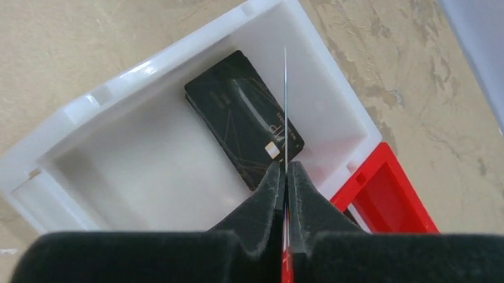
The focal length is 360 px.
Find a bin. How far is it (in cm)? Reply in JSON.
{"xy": [138, 75], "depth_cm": 16.6}
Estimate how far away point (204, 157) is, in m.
0.253
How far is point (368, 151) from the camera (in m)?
0.232
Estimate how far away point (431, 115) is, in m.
0.396
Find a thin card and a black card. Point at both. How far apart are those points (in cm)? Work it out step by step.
Thin card: at (286, 108), depth: about 27.4 cm
Black card: at (242, 116), depth: about 26.1 cm
Offset in the image plane: about 3.2 cm
Depth offset = 27.4 - 26.1 = 1.3 cm
Total distance = sqrt(offset in the image plane^2 + depth offset^2) = sqrt(3.2^2 + 1.3^2) = 3.5 cm
